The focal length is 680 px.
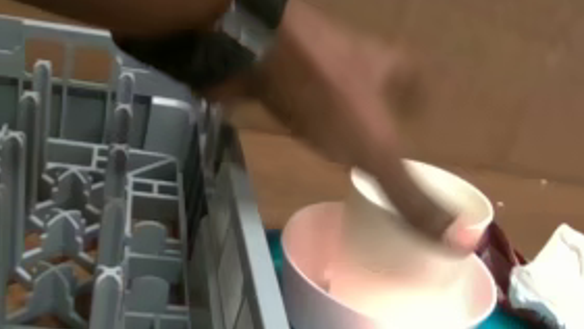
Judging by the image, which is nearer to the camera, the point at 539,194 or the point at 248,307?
the point at 248,307

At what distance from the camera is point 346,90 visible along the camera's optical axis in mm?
291

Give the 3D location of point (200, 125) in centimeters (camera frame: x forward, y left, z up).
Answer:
(44.0, 6.1, 2.5)

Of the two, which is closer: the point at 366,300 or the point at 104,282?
the point at 104,282

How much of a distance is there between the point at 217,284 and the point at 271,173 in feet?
0.885

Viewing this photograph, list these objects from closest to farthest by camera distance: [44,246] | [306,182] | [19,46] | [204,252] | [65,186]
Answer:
[204,252], [44,246], [65,186], [19,46], [306,182]

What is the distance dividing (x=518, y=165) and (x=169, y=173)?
36.3 cm

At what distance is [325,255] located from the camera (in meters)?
0.388

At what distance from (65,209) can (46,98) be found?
7.4cm

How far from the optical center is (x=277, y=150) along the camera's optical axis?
60.4cm

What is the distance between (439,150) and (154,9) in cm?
45.8

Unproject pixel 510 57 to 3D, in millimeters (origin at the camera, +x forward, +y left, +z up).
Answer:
(627, -186, 92)

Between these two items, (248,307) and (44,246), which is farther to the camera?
(44,246)

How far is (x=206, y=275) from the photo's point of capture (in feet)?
1.056

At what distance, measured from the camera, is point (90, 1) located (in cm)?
23.6

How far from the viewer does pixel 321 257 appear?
1.268 feet

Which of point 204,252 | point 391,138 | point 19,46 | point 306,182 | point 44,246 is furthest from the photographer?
point 306,182

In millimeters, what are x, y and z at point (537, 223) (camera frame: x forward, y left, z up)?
(595, -201, -50)

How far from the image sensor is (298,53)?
0.282 meters

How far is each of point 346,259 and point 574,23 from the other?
368 millimetres

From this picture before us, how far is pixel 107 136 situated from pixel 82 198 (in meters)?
0.087

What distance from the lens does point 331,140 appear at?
299 millimetres

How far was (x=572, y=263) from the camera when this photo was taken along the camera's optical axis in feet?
1.408
